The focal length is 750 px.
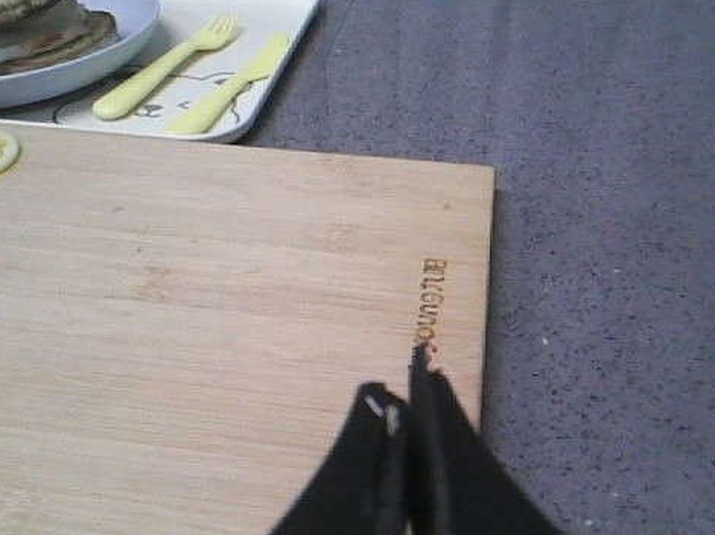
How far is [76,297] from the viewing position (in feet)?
1.064

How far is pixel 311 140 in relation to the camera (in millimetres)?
456

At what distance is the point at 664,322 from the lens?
329 millimetres

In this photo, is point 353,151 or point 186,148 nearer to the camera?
point 186,148

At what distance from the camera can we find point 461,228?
14.04 inches

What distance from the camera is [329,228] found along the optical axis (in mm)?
358

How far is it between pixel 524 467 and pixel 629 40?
417 millimetres

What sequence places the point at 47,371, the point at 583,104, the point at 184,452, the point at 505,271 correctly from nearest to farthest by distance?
the point at 184,452 → the point at 47,371 → the point at 505,271 → the point at 583,104

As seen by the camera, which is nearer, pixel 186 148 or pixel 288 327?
pixel 288 327

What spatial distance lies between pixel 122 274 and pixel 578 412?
0.201m

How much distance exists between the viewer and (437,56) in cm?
55.0

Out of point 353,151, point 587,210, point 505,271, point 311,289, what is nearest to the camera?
point 311,289

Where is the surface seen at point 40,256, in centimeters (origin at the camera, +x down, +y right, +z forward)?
(-0.5, -14.2, 34.6)

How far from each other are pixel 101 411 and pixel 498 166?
256mm

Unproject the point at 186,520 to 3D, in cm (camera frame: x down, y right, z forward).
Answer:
(7.9, -5.4, 24.4)

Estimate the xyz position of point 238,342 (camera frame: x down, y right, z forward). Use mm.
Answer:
(30, -47, 302)

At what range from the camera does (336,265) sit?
1.107ft

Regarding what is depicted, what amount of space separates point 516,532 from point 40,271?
307mm

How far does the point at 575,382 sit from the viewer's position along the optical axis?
0.304 m

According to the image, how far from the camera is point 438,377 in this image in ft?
0.379

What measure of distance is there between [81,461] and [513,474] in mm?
149

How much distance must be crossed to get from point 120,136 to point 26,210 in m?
0.076

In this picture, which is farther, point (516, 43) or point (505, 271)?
point (516, 43)
